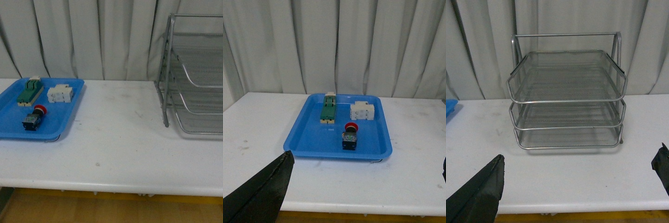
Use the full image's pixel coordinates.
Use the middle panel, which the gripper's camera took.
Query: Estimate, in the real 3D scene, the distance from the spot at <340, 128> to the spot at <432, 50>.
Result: 40.7 centimeters
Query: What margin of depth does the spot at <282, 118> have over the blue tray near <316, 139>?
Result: 9.5 centimeters
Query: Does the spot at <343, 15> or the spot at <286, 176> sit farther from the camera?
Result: The spot at <343, 15>
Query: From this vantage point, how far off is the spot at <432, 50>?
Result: 60.2 centimeters
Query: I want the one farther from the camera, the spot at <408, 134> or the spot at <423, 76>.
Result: The spot at <423, 76>
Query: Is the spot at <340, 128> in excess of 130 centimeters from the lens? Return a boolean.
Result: False
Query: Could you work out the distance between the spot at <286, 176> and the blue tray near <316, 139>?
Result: 43.1 centimeters
